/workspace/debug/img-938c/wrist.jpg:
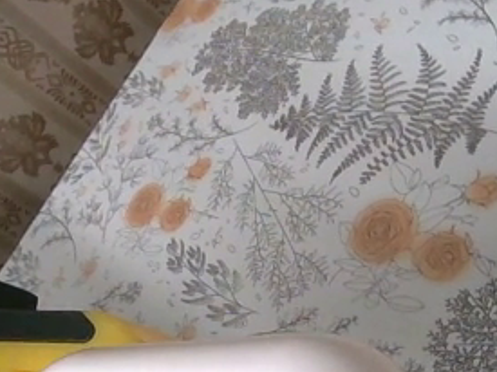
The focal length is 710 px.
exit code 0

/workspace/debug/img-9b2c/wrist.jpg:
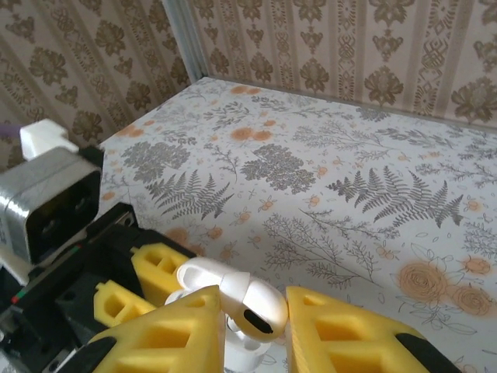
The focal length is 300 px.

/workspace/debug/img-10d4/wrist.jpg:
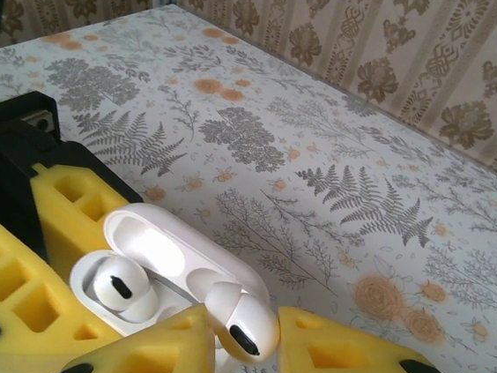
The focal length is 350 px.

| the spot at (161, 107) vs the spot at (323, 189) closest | spot at (323, 189) |
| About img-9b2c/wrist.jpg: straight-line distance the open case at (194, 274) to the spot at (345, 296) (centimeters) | 20 |
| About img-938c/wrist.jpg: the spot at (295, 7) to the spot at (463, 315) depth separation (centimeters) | 22 |
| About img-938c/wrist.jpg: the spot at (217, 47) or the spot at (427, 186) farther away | spot at (217, 47) |
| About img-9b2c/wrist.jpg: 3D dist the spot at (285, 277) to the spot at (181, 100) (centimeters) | 52 |
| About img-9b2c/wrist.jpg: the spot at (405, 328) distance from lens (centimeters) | 7 |
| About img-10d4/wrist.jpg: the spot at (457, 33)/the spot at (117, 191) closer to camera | spot at (117, 191) |
